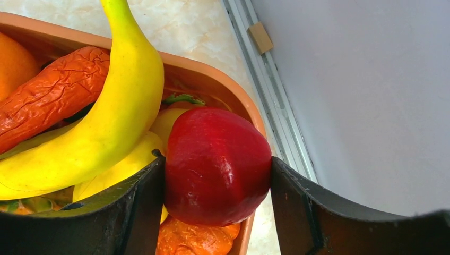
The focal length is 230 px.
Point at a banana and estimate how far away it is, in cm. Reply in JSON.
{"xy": [72, 158], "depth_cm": 14.1}
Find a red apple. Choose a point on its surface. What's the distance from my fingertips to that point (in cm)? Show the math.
Where the fingertips would meet: pixel (218, 160), depth ≈ 14.9 cm
Red apple: pixel (217, 153), depth ≈ 11.6 cm
Ahead = object depth − fingertip depth = 11.6 − 14.9 = -3.3 cm
Right of the fingertips ≈ 0.0 cm
Down from the fingertips ≈ -0.8 cm
Distance = √(ahead² + right² + down²) = √((-3.3)² + 0.0² + (-0.8)²) = 3.4 cm
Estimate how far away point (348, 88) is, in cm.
26.3
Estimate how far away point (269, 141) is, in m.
0.376
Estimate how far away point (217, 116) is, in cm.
13.0
